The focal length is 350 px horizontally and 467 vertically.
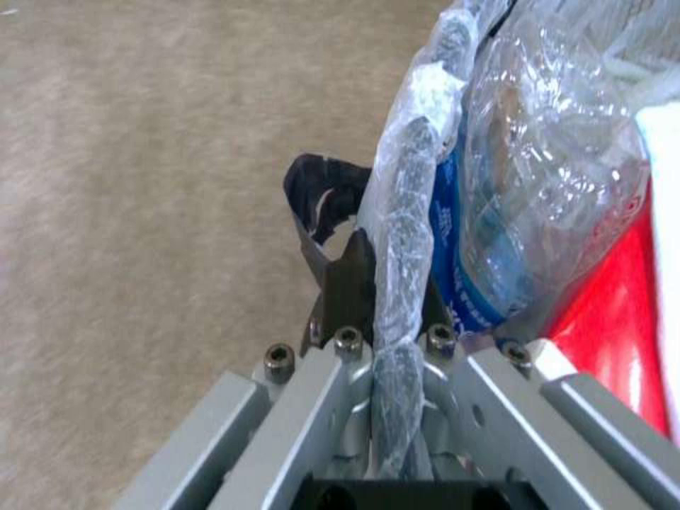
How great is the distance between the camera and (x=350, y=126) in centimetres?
42.4

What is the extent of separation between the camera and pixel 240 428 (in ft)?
0.25

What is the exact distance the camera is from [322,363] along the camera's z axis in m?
0.09

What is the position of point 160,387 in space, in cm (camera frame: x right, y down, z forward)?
(-18.2, 9.9, 35.0)

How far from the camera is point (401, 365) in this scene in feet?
0.32

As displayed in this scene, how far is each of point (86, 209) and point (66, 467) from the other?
0.20 metres

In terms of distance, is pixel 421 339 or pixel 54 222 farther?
pixel 54 222

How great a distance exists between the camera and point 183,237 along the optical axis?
0.38 m

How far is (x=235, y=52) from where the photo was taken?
16.95 inches

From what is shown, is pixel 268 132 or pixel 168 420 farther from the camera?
pixel 268 132

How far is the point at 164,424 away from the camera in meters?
0.34

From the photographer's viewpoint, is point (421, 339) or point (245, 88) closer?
point (421, 339)

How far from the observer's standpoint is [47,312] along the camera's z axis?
0.35 m

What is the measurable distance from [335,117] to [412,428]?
1.212 ft

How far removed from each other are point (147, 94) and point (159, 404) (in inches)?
10.58

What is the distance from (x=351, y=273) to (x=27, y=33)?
521 mm

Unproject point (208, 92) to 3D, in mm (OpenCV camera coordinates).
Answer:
(-157, -150, 417)
